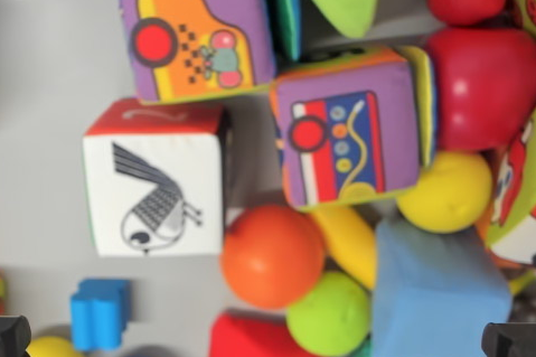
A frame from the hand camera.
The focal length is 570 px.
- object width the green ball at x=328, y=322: 59 mm.
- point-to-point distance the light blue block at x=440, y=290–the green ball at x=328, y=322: 84 mm.
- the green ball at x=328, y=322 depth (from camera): 390 mm.
